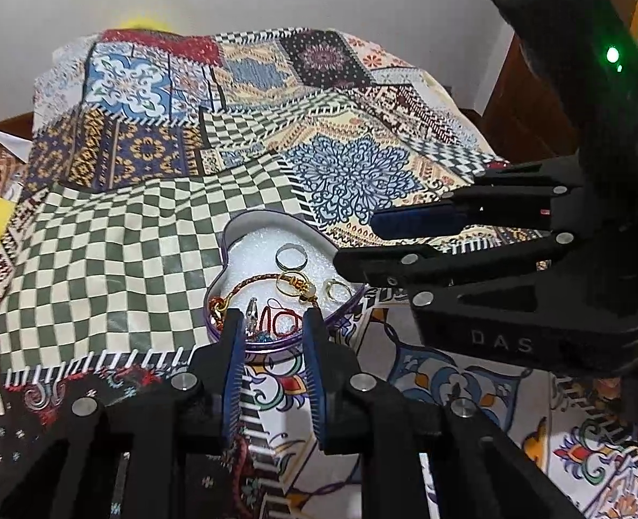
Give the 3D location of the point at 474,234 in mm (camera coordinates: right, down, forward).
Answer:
(131, -19, 255)

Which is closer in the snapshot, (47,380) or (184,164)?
(47,380)

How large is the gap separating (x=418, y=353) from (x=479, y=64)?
220.9 cm

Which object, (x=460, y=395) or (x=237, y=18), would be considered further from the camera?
(x=237, y=18)

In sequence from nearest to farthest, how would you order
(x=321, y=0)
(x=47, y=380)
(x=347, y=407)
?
(x=347, y=407)
(x=47, y=380)
(x=321, y=0)

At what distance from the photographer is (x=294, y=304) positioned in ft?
0.665

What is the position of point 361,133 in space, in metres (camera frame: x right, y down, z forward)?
(0.051, -0.140, 0.353)

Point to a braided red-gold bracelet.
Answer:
(253, 281)

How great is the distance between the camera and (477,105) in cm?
194.3

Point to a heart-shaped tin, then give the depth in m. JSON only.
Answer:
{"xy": [233, 234], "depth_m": 0.223}

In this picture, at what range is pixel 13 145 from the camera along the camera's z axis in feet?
1.570

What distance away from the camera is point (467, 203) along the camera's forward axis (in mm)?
165

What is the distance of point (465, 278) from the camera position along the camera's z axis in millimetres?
112

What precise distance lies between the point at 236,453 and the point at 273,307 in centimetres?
9.1

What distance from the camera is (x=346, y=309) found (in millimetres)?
203

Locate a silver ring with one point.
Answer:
(291, 258)

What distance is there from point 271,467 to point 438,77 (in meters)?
2.060

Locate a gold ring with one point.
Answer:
[337,290]

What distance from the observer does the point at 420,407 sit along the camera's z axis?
0.076 metres

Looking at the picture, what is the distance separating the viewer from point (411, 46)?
1.432m

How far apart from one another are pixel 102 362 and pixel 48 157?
0.298 metres
